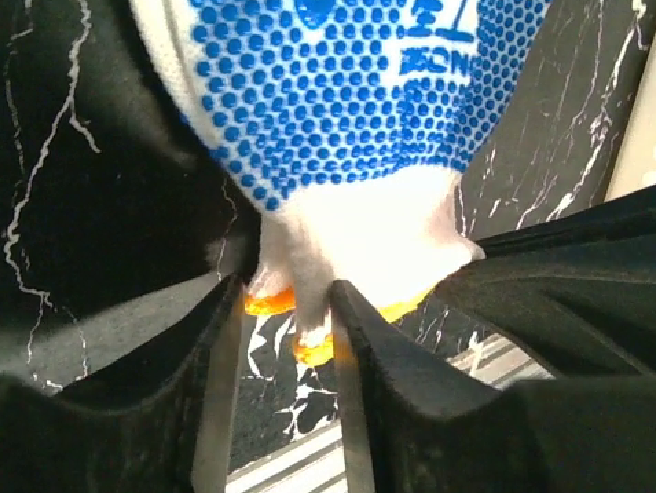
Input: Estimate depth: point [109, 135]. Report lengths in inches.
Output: 4.6
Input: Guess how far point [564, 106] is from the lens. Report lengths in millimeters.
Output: 233
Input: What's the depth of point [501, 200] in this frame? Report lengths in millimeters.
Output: 239
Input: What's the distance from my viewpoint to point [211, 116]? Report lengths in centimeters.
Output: 10.9
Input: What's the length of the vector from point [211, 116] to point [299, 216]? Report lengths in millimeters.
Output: 34
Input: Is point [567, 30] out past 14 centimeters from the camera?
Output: yes
